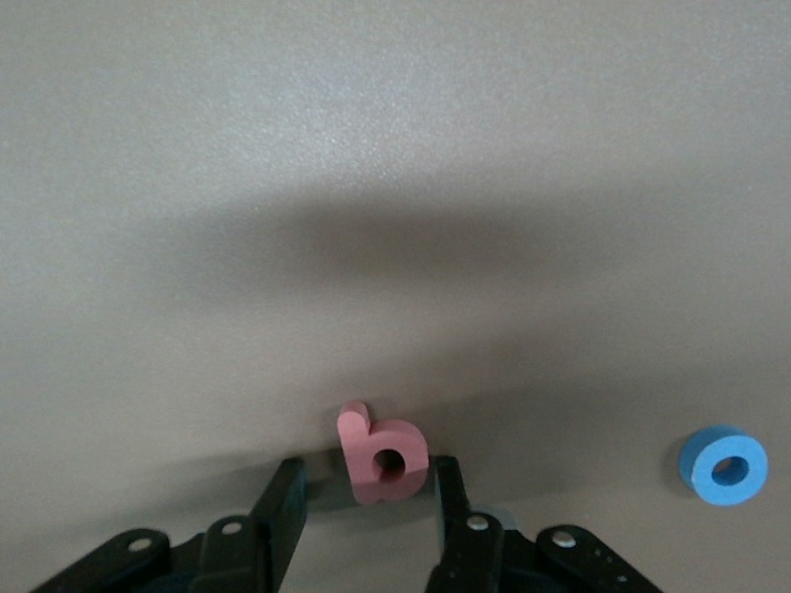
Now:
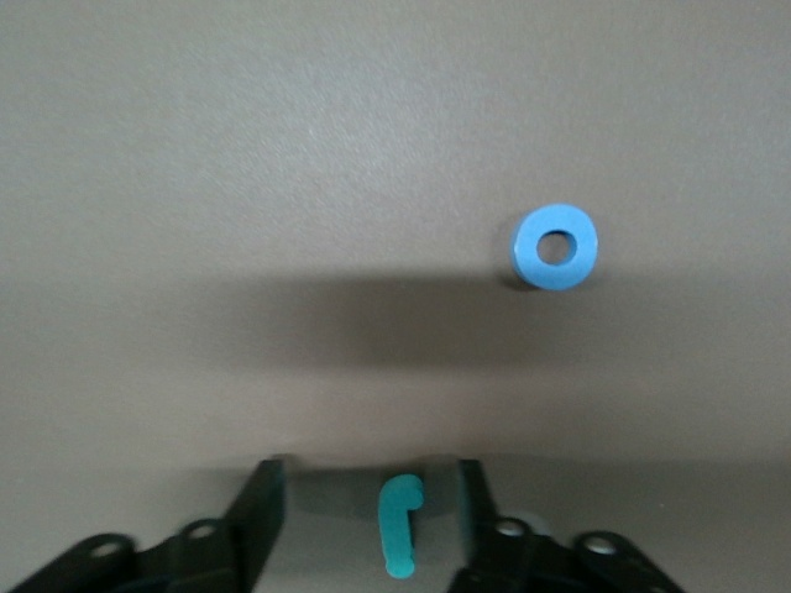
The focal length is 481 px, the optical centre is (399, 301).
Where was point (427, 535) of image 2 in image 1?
out of view
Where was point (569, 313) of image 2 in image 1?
[738, 505]
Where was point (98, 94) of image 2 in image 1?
[283, 415]
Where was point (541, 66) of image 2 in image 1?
[690, 310]
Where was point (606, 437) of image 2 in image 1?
out of view
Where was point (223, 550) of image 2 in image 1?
on the gripper
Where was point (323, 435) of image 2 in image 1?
out of view
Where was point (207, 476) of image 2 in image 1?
out of view
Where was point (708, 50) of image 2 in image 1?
out of view
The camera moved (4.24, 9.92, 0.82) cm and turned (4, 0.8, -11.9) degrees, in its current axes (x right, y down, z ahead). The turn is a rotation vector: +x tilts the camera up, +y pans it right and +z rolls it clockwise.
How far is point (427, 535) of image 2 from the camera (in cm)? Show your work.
Same point in image 1: out of view, so can't triangulate
Estimated depth: about 16.1 cm
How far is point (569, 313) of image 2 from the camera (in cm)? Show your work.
Same point in image 1: (738, 505)
Lens distortion: small
Without the rotation = (738, 505) rotated by (-4, -0.8, 11.9) degrees = (687, 611)
Shift in y = 611 - 313 = 298 px
Pixels from centre = 611 - 301 = 310 px
Depth = (focal length * move down - pixels from centre * move ahead) / shift = (481 * 9.92 - 310 * 0.82) / 298 = (4771.52 - 254.2) / 298 = 4517.32 / 298 = 15.2 cm
